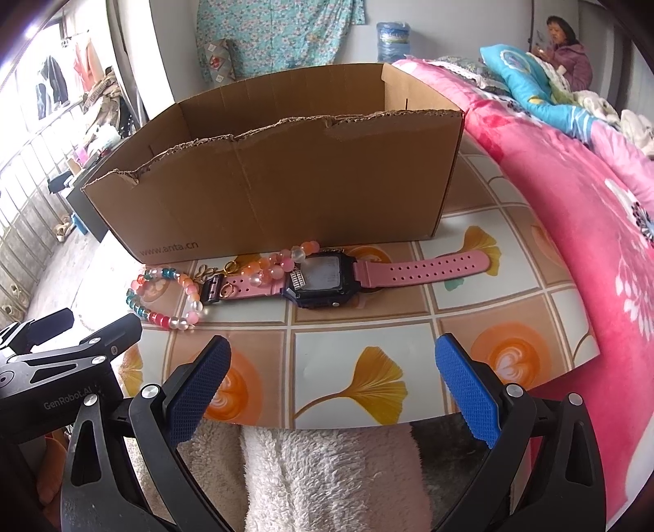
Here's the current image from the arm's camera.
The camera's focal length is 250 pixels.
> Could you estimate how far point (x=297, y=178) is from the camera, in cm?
approximately 15.5 centimeters
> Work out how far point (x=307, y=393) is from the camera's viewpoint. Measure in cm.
approximately 14.4 centimeters
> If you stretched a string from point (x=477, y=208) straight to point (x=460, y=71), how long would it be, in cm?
approximately 53.7 centimeters
